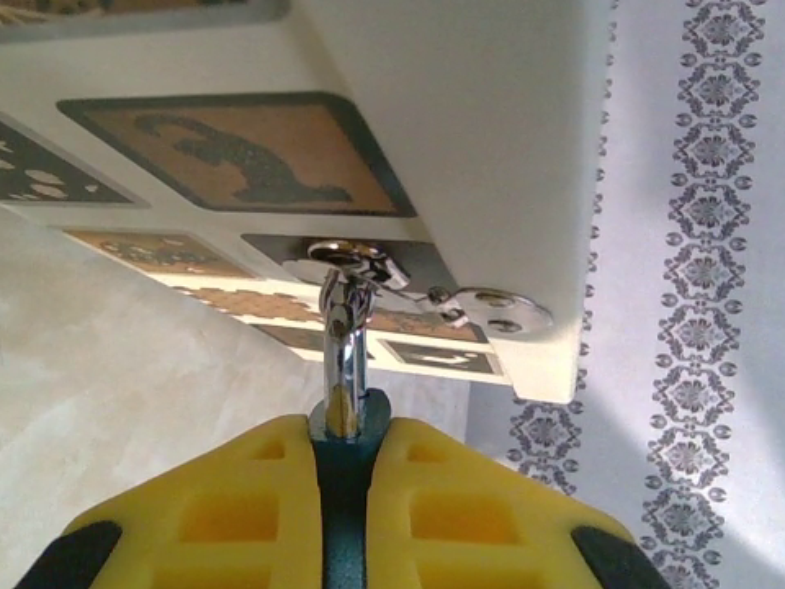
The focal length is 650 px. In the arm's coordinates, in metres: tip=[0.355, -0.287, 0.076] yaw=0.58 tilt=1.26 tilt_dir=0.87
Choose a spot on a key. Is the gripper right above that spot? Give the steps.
Key: at (345, 372)
Going straight down, the gripper lands at: (26, 395)
Gap right in the picture ≈ -0.005 m, ignoring height (the point only appears right of the landing spot because of the viewpoint)
Gap up in the picture ≈ 0.015 m
Picture right, in the arm's axes = (cos(yaw), sin(yaw)) = (cos(0.58), sin(0.58)) = (0.836, 0.548)
Picture up, in the arm's axes = (-sin(yaw), cos(yaw)) = (-0.548, 0.836)
Move = gap right × picture right + gap up × picture up = -0.005 × (0.836, 0.548) + 0.015 × (-0.548, 0.836) = (-0.012, 0.010) m
New position = tip + move = (0.355, -0.287) + (-0.012, 0.010) = (0.343, -0.277) m
Distance to move = √((-0.012)² + 0.010²) = 0.016 m
Lined up (within 0.02 m)? 0.016 < 0.02, so yes
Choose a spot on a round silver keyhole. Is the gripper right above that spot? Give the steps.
Round silver keyhole: at (347, 257)
Going straight down, the gripper lands at: (26, 395)
Gap right in the picture ≈ -0.003 m
Gap up in the picture ≈ 0.030 m
Picture right, in the arm's axes = (cos(yaw), sin(yaw)) = (cos(0.58), sin(0.58)) = (0.836, 0.548)
Picture up, in the arm's axes = (-sin(yaw), cos(yaw)) = (-0.548, 0.836)
Move = gap right × picture right + gap up × picture up = -0.003 × (0.836, 0.548) + 0.030 × (-0.548, 0.836) = (-0.019, 0.023) m
New position = tip + move = (0.355, -0.287) + (-0.019, 0.023) = (0.336, -0.264) m
Distance to move = √((-0.019)² + 0.023²) = 0.030 m
Lined up (within 0.02 m)? 0.030 ≥ 0.02, so no
